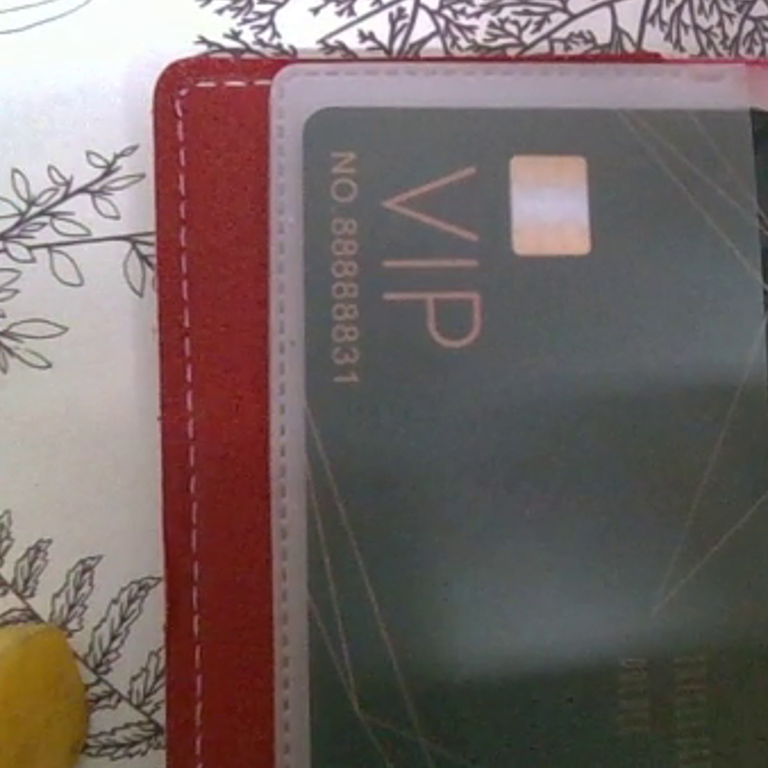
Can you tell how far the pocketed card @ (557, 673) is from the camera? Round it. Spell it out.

four inches

